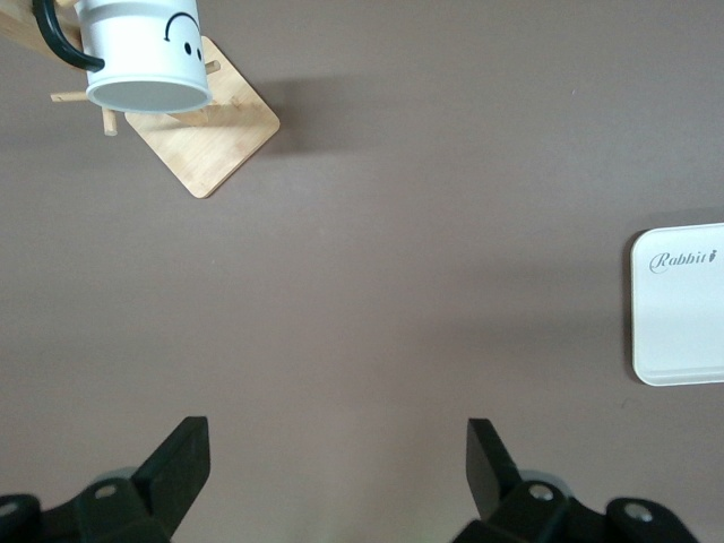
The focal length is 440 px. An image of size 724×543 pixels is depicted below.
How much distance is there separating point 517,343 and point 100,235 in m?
0.624

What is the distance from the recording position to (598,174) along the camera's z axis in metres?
0.587

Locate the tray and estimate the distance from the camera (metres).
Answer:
(679, 328), 0.604 metres

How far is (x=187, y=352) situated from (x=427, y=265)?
0.377 m

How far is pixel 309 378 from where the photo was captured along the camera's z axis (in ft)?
2.119

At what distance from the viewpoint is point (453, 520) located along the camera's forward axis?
66.2 cm

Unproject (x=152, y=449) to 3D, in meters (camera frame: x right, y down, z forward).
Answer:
(-0.331, 0.269, 0.675)

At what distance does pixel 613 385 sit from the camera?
622 mm

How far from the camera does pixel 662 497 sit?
63.8cm

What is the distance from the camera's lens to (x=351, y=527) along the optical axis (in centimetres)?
67.3

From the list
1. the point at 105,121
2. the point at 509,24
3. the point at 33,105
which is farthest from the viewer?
the point at 33,105

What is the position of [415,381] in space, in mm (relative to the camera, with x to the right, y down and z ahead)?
(73, 153, 637)

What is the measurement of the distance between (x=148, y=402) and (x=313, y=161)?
44.1 centimetres

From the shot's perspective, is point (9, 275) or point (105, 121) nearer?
point (105, 121)

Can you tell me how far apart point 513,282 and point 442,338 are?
0.126m

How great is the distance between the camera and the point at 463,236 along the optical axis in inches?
23.94

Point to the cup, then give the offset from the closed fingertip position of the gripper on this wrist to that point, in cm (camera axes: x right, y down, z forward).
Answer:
(141,51), offset (-15.2, -22.5, 15.1)

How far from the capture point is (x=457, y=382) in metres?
0.634

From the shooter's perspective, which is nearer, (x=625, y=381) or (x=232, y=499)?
(x=625, y=381)
